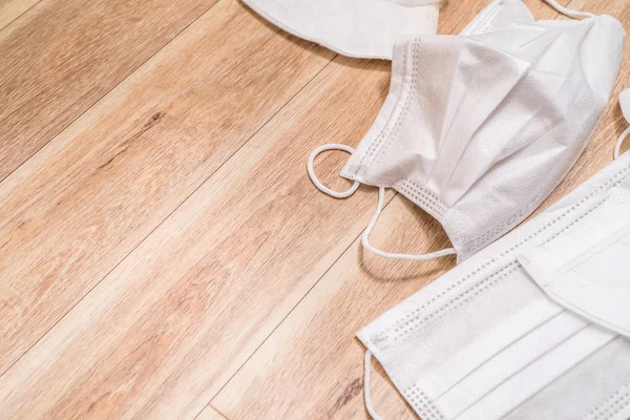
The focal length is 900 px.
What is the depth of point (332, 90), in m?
0.510
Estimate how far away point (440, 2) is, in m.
0.529
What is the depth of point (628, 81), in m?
0.509
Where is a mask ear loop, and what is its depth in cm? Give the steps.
Pixel: (377, 208)
Opposite edges: (311, 153), (423, 260)
Size in pixels = √((423 − 311)² + (260 − 153)²) = 155 px
Actual size ≈ 8.3 cm
Distance = focal length × actual size / size in pixels = 900 × 8.3 / 155 = 48.2 cm
